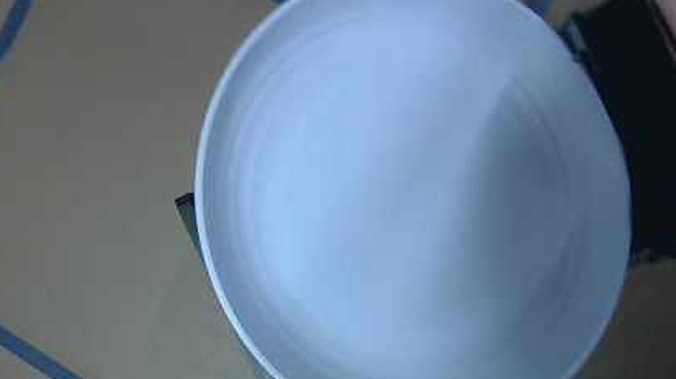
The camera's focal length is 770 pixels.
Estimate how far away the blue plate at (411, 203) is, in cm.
33.1
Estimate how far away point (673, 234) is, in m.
0.337
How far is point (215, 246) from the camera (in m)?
0.345
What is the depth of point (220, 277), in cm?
34.3
